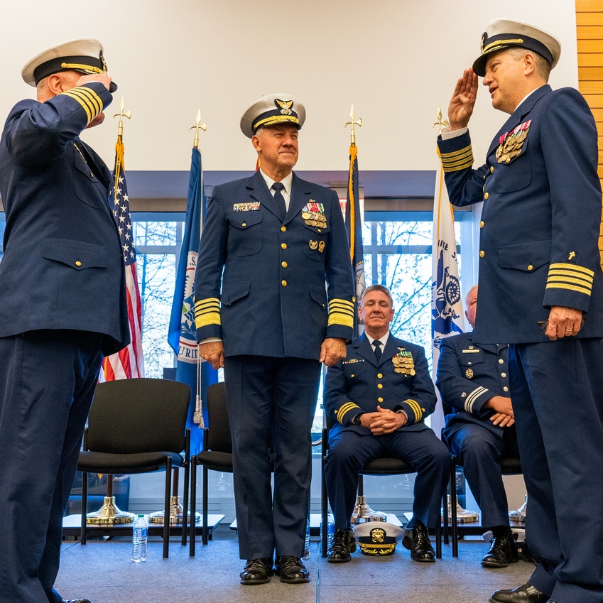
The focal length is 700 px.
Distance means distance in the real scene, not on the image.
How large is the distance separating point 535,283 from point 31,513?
1.51 metres

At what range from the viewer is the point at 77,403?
204 cm

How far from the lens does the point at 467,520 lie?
408 cm

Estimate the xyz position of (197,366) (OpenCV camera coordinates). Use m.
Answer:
(-0.62, 0.39, 4.22)

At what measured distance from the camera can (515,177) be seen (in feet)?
7.00

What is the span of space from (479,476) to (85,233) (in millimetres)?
2073

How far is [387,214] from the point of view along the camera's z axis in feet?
16.7

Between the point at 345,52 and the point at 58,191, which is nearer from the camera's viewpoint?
the point at 58,191

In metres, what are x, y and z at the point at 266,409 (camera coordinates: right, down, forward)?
(-0.13, 0.41, 2.67)

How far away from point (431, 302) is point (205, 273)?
229 cm

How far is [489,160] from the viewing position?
7.51ft

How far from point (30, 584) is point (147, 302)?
3.37m

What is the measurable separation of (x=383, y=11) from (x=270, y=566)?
12.1ft

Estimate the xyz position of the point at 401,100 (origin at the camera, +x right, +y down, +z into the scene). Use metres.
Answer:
(0.65, -1.31, 4.63)

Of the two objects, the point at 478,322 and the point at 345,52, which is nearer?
the point at 478,322

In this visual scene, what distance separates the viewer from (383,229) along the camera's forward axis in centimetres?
509

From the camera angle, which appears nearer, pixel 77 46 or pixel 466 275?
pixel 77 46

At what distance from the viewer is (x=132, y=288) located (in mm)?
4411

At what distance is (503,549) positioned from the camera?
9.69ft

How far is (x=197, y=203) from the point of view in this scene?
4.40 meters

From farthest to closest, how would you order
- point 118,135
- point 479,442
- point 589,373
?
point 118,135, point 479,442, point 589,373

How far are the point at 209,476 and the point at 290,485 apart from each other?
2.26 m

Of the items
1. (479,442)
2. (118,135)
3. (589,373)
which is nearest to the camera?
(589,373)
